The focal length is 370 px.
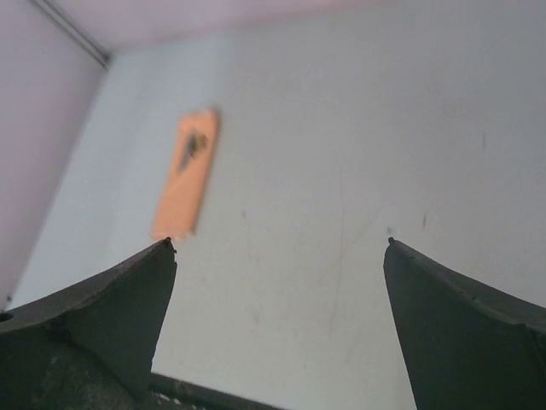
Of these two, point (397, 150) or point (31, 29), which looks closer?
point (397, 150)

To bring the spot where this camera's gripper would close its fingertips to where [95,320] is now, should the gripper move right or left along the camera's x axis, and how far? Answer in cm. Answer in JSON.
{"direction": "left", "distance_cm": 4.4}

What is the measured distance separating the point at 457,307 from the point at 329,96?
59.7 cm

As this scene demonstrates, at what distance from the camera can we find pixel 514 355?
0.07 meters

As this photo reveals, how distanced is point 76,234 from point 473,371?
0.81m

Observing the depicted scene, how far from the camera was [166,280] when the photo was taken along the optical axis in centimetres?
14.1

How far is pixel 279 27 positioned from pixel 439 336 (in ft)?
2.55

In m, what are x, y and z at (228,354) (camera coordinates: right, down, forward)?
(-0.065, 0.215, 0.532)

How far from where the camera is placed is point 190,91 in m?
0.79

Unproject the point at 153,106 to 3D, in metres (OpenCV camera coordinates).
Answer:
(-0.264, -0.219, 0.822)

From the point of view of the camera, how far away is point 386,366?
17.51 inches

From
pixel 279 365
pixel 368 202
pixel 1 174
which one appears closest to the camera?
pixel 279 365

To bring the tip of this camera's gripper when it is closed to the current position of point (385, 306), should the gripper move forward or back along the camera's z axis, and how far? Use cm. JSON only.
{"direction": "forward", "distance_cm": 32.3}

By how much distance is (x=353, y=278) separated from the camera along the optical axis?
0.50 m

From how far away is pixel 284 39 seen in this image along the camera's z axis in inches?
29.19

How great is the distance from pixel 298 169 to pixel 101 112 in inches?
22.15

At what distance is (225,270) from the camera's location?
58.7cm

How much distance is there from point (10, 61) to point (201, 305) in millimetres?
710

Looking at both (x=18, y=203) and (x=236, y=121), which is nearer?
(x=236, y=121)

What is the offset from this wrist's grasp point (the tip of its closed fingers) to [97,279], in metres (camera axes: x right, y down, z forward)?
(-0.051, 0.004, -0.047)

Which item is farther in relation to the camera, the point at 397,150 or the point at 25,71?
the point at 25,71

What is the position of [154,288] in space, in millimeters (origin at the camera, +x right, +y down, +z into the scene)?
(-40, 28, 125)

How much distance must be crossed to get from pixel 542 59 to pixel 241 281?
549mm

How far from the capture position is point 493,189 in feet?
1.56

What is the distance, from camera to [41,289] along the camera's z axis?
2.422 ft

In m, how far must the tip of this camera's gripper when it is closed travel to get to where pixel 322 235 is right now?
0.40

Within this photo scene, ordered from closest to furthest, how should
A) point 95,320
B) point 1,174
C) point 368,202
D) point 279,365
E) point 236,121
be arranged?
point 95,320, point 279,365, point 368,202, point 236,121, point 1,174
